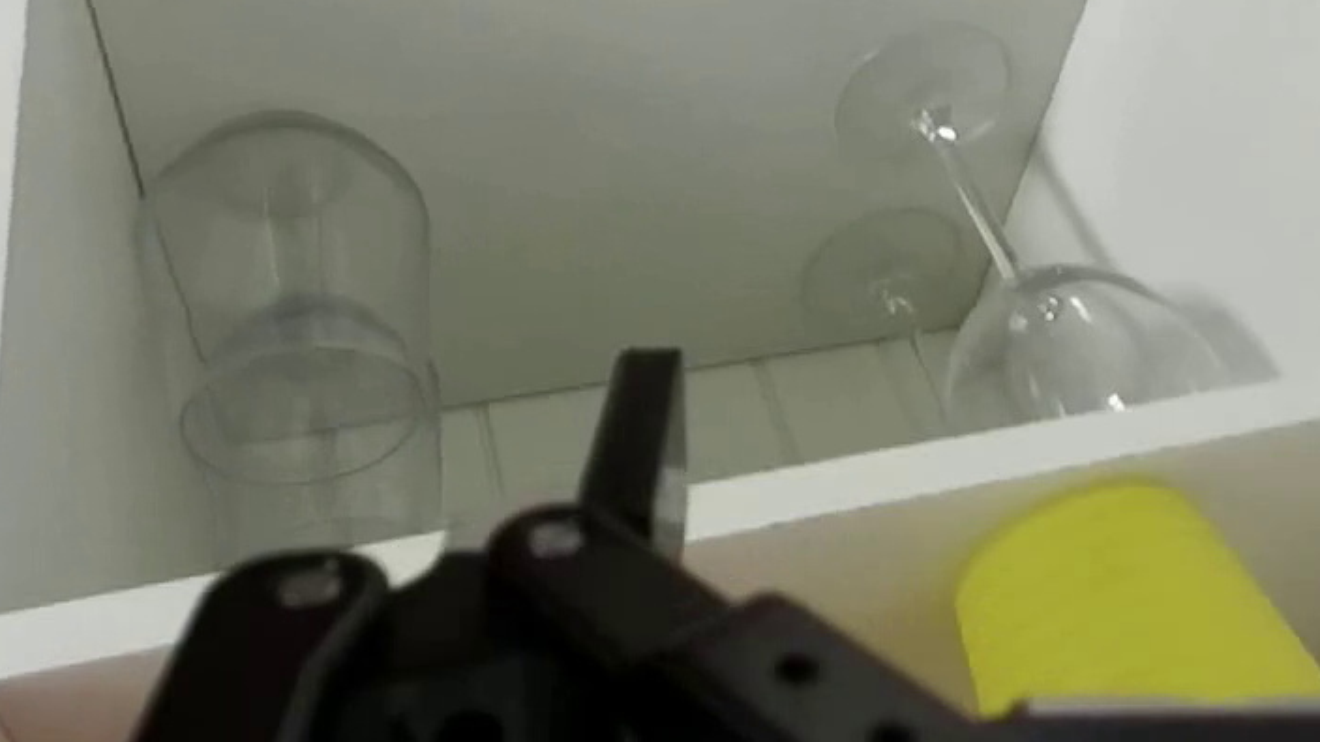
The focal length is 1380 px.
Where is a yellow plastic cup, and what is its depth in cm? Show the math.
Pixel: (1110, 600)
Edge pixels: (956, 603), (1258, 588)
Size in the image = sqrt((1258 - 956)^2 + (603 - 588)^2) = 302 px
Actual size: about 6.1 cm
Distance = focal length * actual size / size in the image = 1380 * 6.1 / 302 = 27.9 cm
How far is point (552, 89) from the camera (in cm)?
49.1
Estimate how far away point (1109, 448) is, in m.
0.284
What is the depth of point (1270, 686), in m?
0.257
